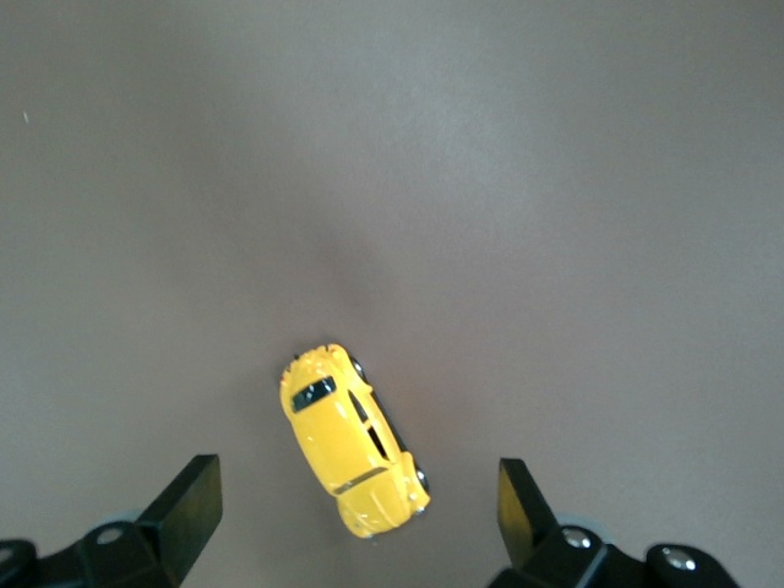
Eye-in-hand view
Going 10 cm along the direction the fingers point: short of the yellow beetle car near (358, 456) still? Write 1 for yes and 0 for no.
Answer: 0
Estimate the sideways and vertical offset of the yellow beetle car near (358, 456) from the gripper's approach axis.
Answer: left 0.7 cm, down 2.9 cm
